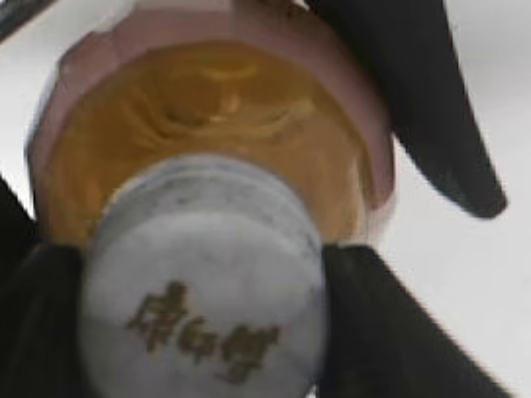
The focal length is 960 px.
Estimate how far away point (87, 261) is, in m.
0.115
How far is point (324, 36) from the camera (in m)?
0.159
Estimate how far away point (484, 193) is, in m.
0.162
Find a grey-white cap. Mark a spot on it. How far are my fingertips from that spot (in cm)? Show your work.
Where the fingertips would meet: pixel (205, 323), depth ≈ 12.1 cm
Grey-white cap: pixel (202, 304), depth ≈ 10.8 cm
Forward = object depth - fingertip depth = 10.8 - 12.1 = -1.3 cm
Right of the fingertips ≈ 0.0 cm
Down from the fingertips ≈ -0.5 cm
Distance = √(forward² + right² + down²) = √((-1.3)² + 0.0² + (-0.5)²) = 1.4 cm
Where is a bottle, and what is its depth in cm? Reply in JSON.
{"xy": [212, 138], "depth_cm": 14.0}
